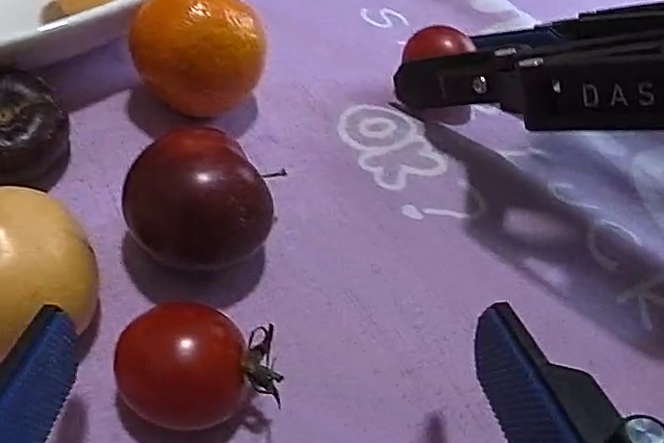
With respect to the dark red plum, is the large pale yellow fruit near (9,271) on the right or the left as seen in the photo?
Options: left | right
-> left
If the robot picked up the dark brown fruit near (7,129), which horizontal direction would it need to carry it to reach the dark red plum?
Options: right | left
-> right
Looking at this image, is the dark red plum too wide for a gripper whose fingers open to 1 cm?
Options: Yes | No
-> Yes
